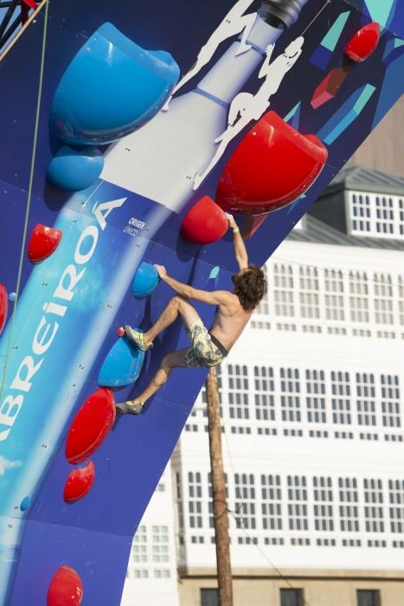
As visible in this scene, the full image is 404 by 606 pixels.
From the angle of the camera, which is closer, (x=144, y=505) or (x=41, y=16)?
(x=41, y=16)

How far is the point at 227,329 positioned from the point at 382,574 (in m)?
36.5

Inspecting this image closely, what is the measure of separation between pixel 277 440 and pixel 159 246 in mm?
33565

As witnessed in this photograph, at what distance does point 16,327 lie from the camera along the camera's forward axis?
38.9 ft

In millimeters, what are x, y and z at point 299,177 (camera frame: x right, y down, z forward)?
(947, -1220, 12898)

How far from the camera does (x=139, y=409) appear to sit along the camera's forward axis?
42.9 ft

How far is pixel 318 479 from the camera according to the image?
153 feet

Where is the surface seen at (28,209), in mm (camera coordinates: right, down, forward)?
(-1501, -803, 11484)

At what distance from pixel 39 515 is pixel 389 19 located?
19.5 ft

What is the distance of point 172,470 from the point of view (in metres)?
44.8

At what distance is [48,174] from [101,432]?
2.76m

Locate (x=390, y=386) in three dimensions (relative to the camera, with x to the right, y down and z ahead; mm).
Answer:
(6868, 3040, 48469)

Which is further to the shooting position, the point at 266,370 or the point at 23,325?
the point at 266,370

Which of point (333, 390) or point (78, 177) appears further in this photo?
point (333, 390)

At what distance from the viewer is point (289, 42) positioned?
41.1 feet

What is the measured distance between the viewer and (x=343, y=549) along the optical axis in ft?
153

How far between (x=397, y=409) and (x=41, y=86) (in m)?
38.8

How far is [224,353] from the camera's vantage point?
12586 millimetres

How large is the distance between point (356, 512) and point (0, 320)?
121 ft

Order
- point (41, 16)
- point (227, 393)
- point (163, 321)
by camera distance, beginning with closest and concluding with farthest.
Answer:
point (41, 16)
point (163, 321)
point (227, 393)

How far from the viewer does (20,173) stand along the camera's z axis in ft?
37.2

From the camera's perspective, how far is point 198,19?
1180 centimetres

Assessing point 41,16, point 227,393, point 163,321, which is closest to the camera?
point 41,16
